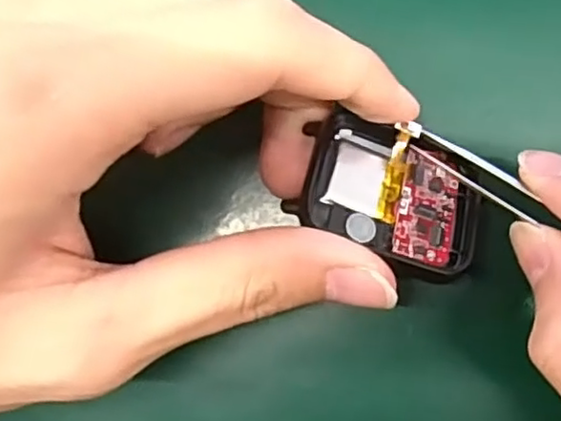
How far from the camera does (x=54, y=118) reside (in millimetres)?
109

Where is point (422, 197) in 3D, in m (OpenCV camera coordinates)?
(0.035, -0.003, 0.157)

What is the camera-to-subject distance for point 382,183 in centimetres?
15.6

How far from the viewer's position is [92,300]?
0.13m

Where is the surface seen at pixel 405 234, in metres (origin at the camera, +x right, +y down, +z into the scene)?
(0.030, 0.006, 0.152)

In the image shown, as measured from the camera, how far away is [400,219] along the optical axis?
0.503 feet

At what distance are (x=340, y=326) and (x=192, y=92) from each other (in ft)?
0.27

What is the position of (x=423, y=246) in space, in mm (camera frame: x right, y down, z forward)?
(34, 9, 151)

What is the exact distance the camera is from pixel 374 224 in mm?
149

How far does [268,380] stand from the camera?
6.81 inches

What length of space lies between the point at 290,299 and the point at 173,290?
24 millimetres

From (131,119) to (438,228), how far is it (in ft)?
0.25

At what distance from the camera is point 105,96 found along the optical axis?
112 mm

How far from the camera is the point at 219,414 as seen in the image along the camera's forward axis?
0.17 meters

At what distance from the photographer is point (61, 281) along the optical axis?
0.437ft

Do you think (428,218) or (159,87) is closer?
(159,87)

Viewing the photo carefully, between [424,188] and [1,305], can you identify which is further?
[424,188]

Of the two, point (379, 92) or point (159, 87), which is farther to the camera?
point (379, 92)
